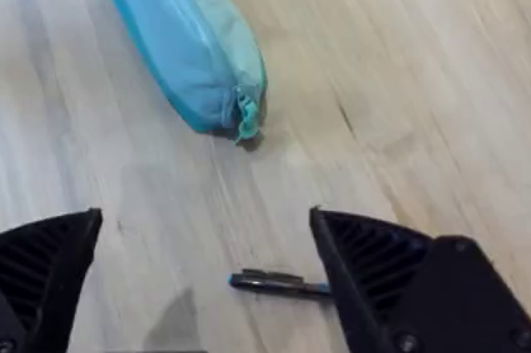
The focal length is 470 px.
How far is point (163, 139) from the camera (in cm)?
41.0
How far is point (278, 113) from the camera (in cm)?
40.3
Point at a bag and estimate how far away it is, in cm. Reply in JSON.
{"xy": [186, 39], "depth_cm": 34.5}
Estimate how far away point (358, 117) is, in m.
0.393
